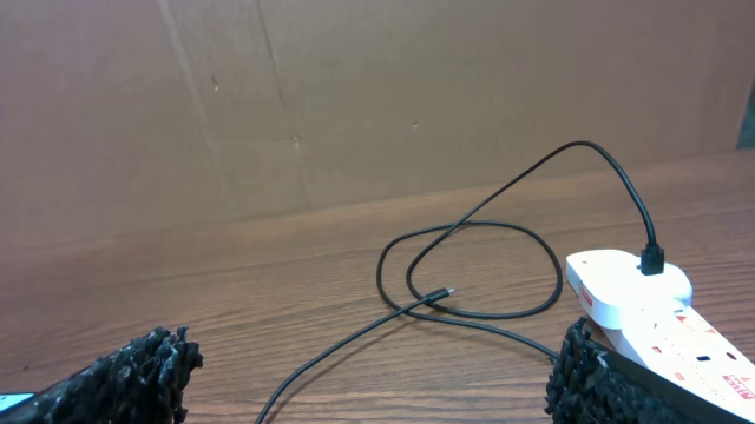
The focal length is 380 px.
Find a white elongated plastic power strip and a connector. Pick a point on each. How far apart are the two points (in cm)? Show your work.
White elongated plastic power strip: pixel (635, 304), depth ≈ 26.4 cm
Connector: pixel (651, 258), depth ≈ 27.1 cm
Gap in the image plane ≈ 3.5 cm
Depth gap = 27.1 − 26.4 = 0.7 cm
Distance = √(gap in the image plane² + depth gap²) = √(3.5² + 0.7²) = 3.6 cm
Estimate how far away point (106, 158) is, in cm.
64.4
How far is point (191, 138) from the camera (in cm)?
61.9
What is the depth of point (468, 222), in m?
0.51
